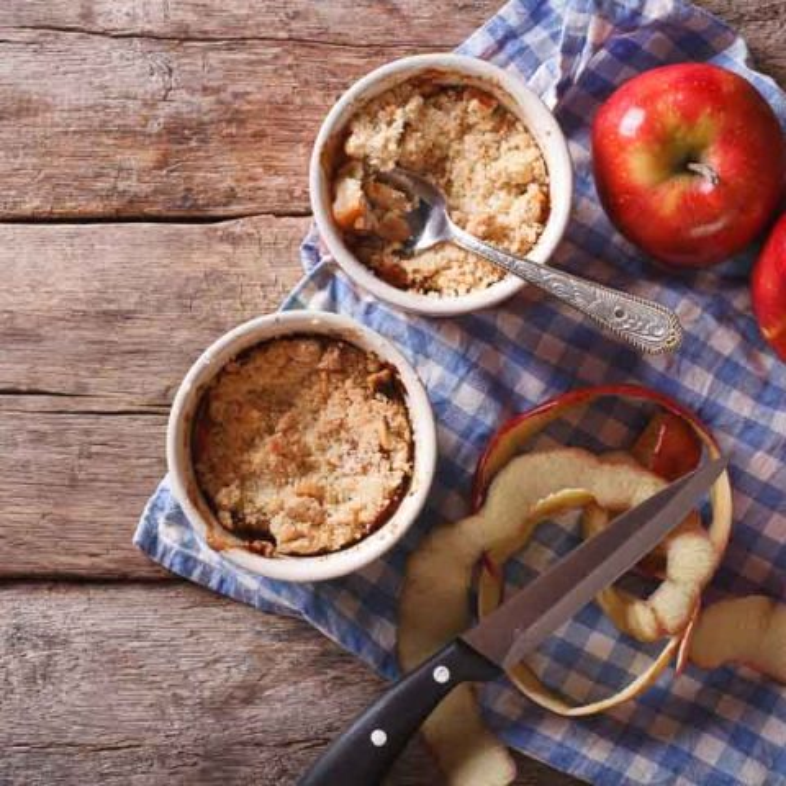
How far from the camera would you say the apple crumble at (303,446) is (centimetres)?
Around 71.2 cm.

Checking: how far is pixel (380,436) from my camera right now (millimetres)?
It's roughly 708 mm from the lens.

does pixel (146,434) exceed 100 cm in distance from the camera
no

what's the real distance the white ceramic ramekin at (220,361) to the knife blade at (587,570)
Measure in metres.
Looks like 0.148 m.

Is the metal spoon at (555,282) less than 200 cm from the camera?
yes

